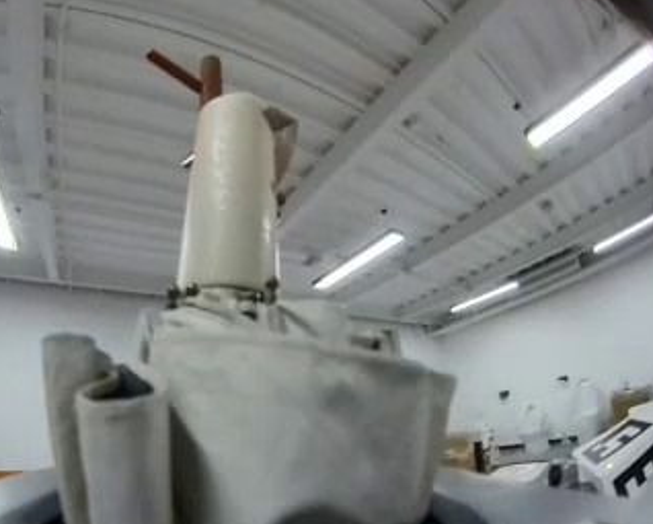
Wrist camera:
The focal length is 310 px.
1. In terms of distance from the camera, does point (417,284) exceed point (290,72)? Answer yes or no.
Yes
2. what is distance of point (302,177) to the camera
Approximately 2.34 m
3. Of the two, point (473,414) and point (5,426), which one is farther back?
Point (473,414)
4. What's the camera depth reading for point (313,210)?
Approximately 2.69 m
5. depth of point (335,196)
Approximately 2.59 m
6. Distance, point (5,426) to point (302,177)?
Approximately 3.40 m
